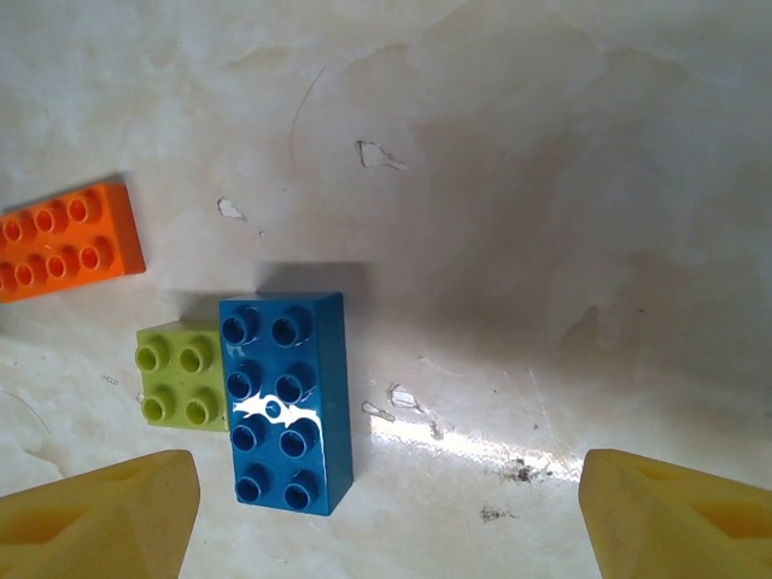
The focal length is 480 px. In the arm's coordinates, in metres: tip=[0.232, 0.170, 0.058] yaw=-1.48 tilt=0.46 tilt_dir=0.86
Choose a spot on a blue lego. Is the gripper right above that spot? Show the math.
Blue lego: pixel (282, 338)
Where the gripper would land: (443, 394)
Error right in the image: about -0.039 m
Error up in the image: about 0.019 m
Image right, in the arm's axes = (cos(yaw), sin(yaw)) = (cos(-1.48), sin(-1.48)) = (0.091, -0.996)
Image up, in the arm's axes = (-sin(yaw), cos(yaw)) = (0.996, 0.091)
Move = error right * image right + error up * image up = -0.039 * (0.091, -0.996) + 0.019 * (0.996, 0.091) = (0.015, 0.041) m
New position = tip + move = (0.232, 0.170) + (0.015, 0.041) = (0.247, 0.211) m
Length of the move = sqrt(0.015^2 + 0.041^2) = 0.044 m
Lined up (within 0.02 m)? 0.044 >= 0.02, so no
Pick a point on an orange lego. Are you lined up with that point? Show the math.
Orange lego: pixel (74, 240)
Where the gripper would land: (443, 394)
Error right in the image: about -0.127 m
Error up in the image: about 0.046 m
Image right, in the arm's axes = (cos(yaw), sin(yaw)) = (cos(-1.48), sin(-1.48)) = (0.091, -0.996)
Image up, in the arm's axes = (-sin(yaw), cos(yaw)) = (0.996, 0.091)
Move = error right * image right + error up * image up = -0.127 * (0.091, -0.996) + 0.046 * (0.996, 0.091) = (0.034, 0.131) m
New position = tip + move = (0.232, 0.170) + (0.034, 0.131) = (0.266, 0.301) m
Length of the move = sqrt(0.034^2 + 0.131^2) = 0.135 m
Lined up (within 0.02 m)? 0.135 >= 0.02, so no
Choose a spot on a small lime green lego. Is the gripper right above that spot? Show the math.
Small lime green lego: pixel (177, 358)
Where the gripper would land: (443, 394)
Error right in the image: about -0.075 m
Error up in the image: about 0.010 m
Image right, in the arm's axes = (cos(yaw), sin(yaw)) = (cos(-1.48), sin(-1.48)) = (0.091, -0.996)
Image up, in the arm's axes = (-sin(yaw), cos(yaw)) = (0.996, 0.091)
Move = error right * image right + error up * image up = -0.075 * (0.091, -0.996) + 0.010 * (0.996, 0.091) = (0.003, 0.076) m
New position = tip + move = (0.232, 0.170) + (0.003, 0.076) = (0.235, 0.246) m
Length of the move = sqrt(0.003^2 + 0.076^2) = 0.076 m
Lined up (within 0.02 m)? 0.076 >= 0.02, so no
